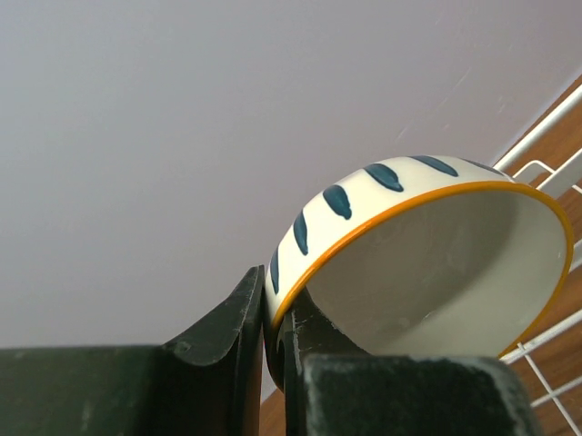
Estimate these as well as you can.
At what distance from the camera does the point at (383, 53) appear, in centimeters? Leave out the unit.
30.7
Which of the point at (322, 46) or the point at (308, 333) is the shorter distance from the camera?
point at (308, 333)
At what distance from the camera does the point at (382, 329) appear, in centimeters? Leave out the unit.
16.5
